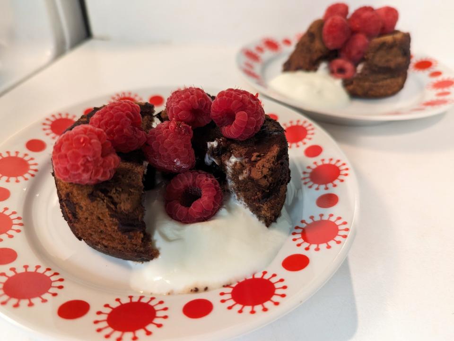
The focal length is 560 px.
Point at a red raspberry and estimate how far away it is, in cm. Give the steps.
Location: (84, 156)
Opposite edges: (52, 152), (119, 160)
Size in the image = sqrt((119 - 52)^2 + (160 - 152)^2) = 67 px
Real size: about 2.2 cm
Distance = focal length * real size / size in the image = 560 * 2.2 / 67 = 18.4 cm
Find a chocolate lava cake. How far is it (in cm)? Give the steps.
Location: (132, 176)
Opposite edges: (64, 216), (287, 154)
Size in the image = sqrt((287 - 64)^2 + (216 - 154)^2) = 231 px
Real size: about 8.5 cm
Distance = focal length * real size / size in the image = 560 * 8.5 / 231 = 20.6 cm
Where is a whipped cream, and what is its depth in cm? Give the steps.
Location: (206, 247)
Opposite edges: (131, 263), (290, 229)
Size in the image = sqrt((290 - 131)^2 + (263 - 229)^2) = 163 px
Real size: about 5.8 cm
Distance = focal length * real size / size in the image = 560 * 5.8 / 163 = 19.9 cm
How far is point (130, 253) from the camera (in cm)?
20.2
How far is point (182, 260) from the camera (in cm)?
19.8
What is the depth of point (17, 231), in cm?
20.7
